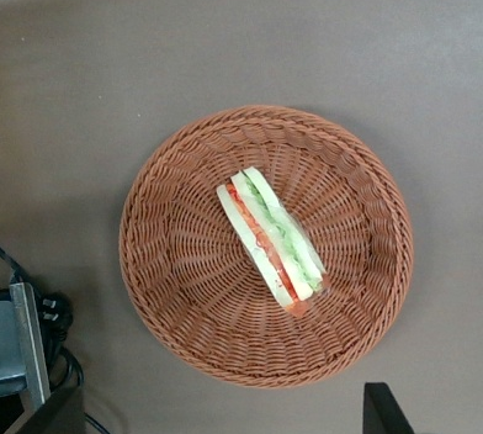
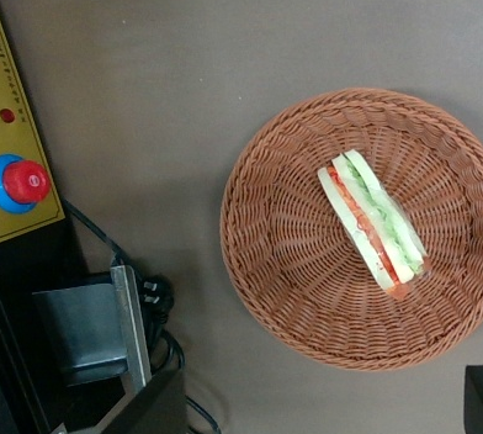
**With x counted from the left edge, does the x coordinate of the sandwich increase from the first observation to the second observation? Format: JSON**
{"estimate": "yes"}

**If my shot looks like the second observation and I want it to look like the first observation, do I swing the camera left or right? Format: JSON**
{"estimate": "right"}

